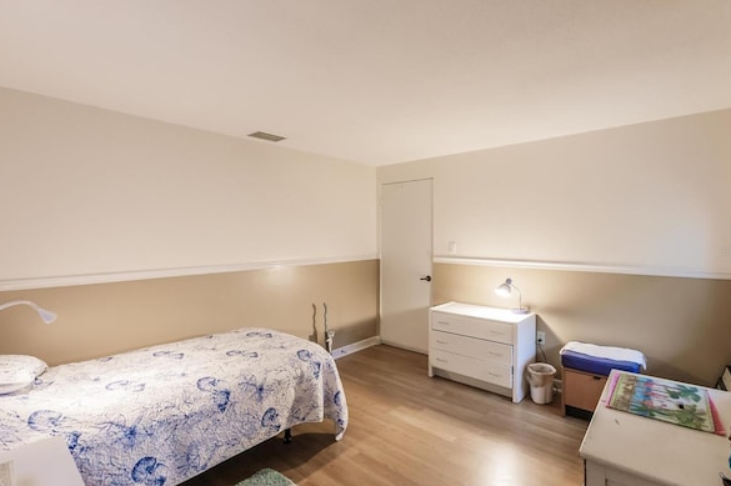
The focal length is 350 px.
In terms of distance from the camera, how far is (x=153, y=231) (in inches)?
105

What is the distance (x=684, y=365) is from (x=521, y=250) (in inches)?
56.2

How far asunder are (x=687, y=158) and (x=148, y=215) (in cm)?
397

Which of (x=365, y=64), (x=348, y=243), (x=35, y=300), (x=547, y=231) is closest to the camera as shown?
(x=365, y=64)

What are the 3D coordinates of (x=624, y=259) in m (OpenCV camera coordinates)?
(2.07, 0.13, 2.80)

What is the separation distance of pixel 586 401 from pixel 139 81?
3.65 meters

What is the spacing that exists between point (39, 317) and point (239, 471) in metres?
1.54

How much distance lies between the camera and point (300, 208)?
3.67 meters

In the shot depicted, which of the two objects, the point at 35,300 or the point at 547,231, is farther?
the point at 547,231

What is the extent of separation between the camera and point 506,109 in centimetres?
245

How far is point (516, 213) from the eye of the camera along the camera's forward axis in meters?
3.38

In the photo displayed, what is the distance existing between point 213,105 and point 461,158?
8.06ft

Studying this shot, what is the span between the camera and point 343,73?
6.28 feet

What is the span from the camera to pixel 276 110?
249cm

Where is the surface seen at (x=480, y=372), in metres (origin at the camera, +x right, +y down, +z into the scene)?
(1.02, 1.15, 3.08)

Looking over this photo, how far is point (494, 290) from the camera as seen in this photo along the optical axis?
3528mm

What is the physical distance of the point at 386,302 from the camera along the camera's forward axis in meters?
4.43

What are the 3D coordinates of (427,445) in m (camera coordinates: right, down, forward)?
(0.42, 1.35, 2.31)

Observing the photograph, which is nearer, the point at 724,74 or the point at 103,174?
the point at 724,74

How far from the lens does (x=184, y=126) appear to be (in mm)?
2831

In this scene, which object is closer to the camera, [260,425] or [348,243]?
[260,425]

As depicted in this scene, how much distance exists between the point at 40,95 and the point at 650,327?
452 cm

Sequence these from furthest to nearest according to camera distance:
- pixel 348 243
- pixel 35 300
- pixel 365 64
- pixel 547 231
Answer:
pixel 348 243, pixel 547 231, pixel 35 300, pixel 365 64
